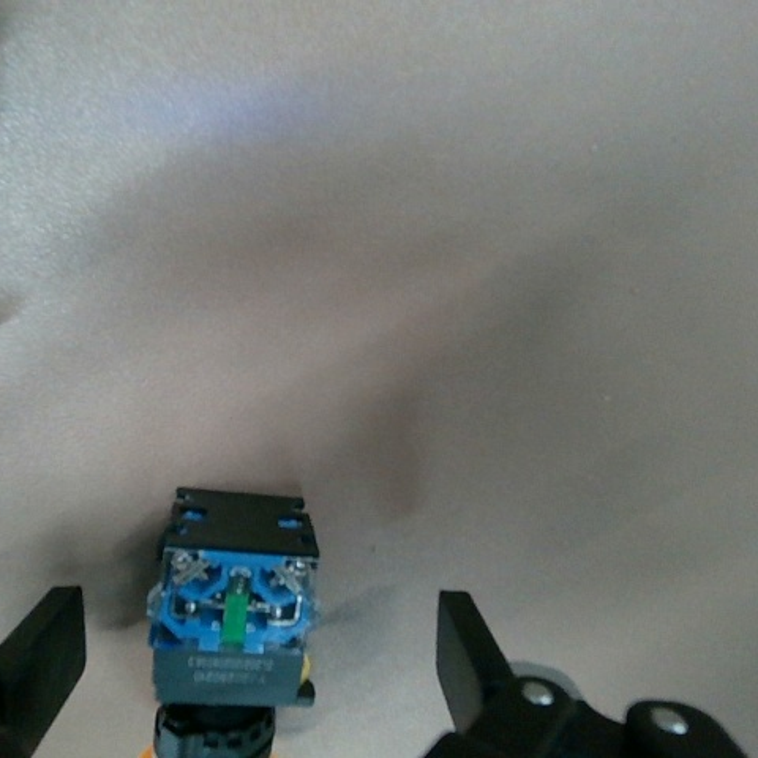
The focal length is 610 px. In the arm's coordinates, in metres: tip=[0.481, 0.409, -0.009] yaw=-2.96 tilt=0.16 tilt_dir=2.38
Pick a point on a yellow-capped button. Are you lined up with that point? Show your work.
Yellow-capped button: at (232, 610)
Spot straight below the gripper: (266, 603)
Error right in the image ~ -0.008 m
Error up in the image ~ 0.020 m
Image right, in the arm's axes = (cos(yaw), sin(yaw)) = (cos(-2.96), sin(-2.96)) = (-0.984, -0.181)
Image up, in the arm's axes = (-sin(yaw), cos(yaw)) = (0.181, -0.984)
Move = error right * image right + error up * image up = -0.008 * (-0.984, -0.181) + 0.020 * (0.181, -0.984) = (0.011, -0.018) m
Goal = tip + move = (0.481, 0.409) + (0.011, -0.018) = (0.492, 0.391) m
Length of the move = sqrt(0.011**2 + (-0.018)**2) = 0.021 m
Lined up (within 0.02 m)? 0.021 >= 0.02, so no
